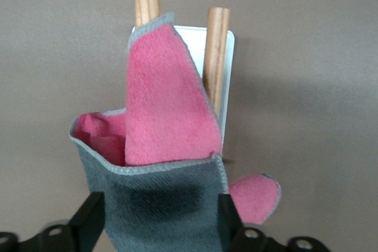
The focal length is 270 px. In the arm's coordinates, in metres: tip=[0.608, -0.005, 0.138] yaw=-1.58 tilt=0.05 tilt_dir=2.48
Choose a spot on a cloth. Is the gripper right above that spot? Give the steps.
Cloth: pixel (161, 124)
Spot straight below the gripper: (160, 213)
Offset right in the image: about 0.001 m
Offset up in the image: about 0.055 m
Image right, in the arm's axes = (cos(yaw), sin(yaw)) = (cos(-1.58), sin(-1.58)) = (-0.009, -1.000)
Image up, in the arm's axes = (-sin(yaw), cos(yaw)) = (1.000, -0.009)
Move = offset right * image right + offset up * image up = 0.001 * (-0.009, -1.000) + 0.055 * (1.000, -0.009) = (0.055, -0.001) m
Goal = tip + move = (0.608, -0.005) + (0.055, -0.001) = (0.663, -0.006) m
Length of the move = sqrt(0.055^2 + (-0.001)^2) = 0.055 m
Lined up (within 0.02 m)? 0.055 >= 0.02, so no
